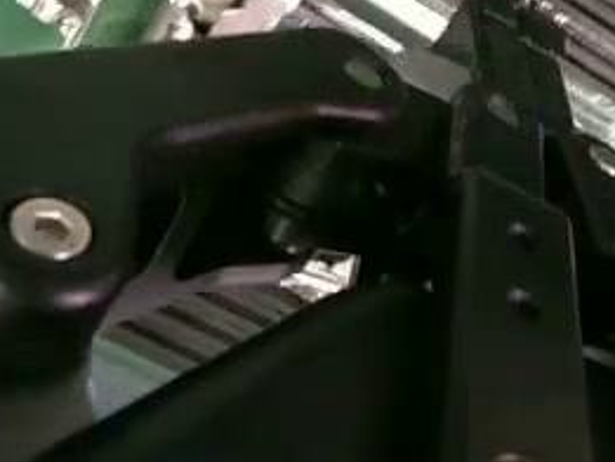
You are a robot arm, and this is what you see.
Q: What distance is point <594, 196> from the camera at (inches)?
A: 4.5 inches.
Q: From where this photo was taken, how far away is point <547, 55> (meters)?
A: 0.142 meters.
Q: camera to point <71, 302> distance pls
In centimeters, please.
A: 7.4 centimeters.
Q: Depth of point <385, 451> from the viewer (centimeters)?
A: 7.6 centimeters.
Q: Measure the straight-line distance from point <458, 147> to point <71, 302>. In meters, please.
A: 0.052 meters.
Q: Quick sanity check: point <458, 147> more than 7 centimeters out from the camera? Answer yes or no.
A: Yes.
